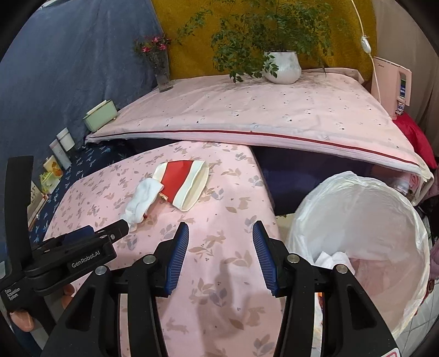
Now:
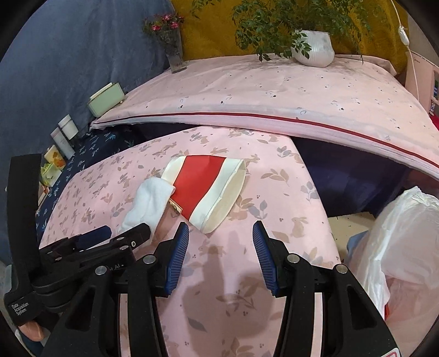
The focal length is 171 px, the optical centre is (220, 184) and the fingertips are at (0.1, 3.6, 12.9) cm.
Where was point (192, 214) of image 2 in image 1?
[174, 199]
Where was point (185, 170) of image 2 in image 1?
[168, 171]
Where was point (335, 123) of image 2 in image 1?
[280, 132]
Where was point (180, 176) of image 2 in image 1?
[165, 176]
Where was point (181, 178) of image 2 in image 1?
[166, 177]
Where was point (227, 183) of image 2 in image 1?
[195, 177]
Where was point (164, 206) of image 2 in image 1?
[155, 197]
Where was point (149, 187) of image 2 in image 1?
[145, 185]
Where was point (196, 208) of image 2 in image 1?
[175, 195]
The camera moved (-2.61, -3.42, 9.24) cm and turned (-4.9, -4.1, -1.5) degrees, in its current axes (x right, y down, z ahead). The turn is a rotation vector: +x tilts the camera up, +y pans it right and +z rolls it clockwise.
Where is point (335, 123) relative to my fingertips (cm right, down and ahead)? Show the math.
Same point in image 1: (280, 132)
Lens distortion: too large to triangulate
Depth ≈ 19.7 cm
Right of the camera ≈ 16.9 cm
Down from the camera ≈ -8.9 cm
Offset = (right, down, depth) - fingertips = (16.9, -8.9, 19.7) - (0.1, 3.6, 12.9) = (16.8, -12.5, 6.8) cm
Between the fingers? no
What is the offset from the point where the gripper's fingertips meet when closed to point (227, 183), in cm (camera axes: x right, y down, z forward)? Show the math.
Same point in image 1: (195, 177)
Lens distortion: small
Without the rotation = (195, 177) rotated by (4.9, 4.1, 1.5) degrees = (208, 162)
Shift in y = 162 - 183 = -21 px
Pixels from centre = 162 - 184 = -22 px
Depth = (focal length * move down - pixels from centre * move ahead) / shift = (171 * (-3.42) - (-22) * 9.24) / (-21) = (-584.82 - (-203.28)) / (-21) = -381.54 / (-21) = 18.2 cm
Right of the camera = (x - centre x) * depth / focal length = (227 - 220) * 18.2 / 171 = 0.7 cm
Down from the camera = (y - centre y) * depth / focal length = (183 - 184) * 18.2 / 171 = -0.1 cm
Offset = (right, down, depth) - fingertips = (0.7, -0.1, 18.2) - (0.1, 3.6, 12.9) = (0.6, -3.7, 5.3) cm
Between the fingers? no
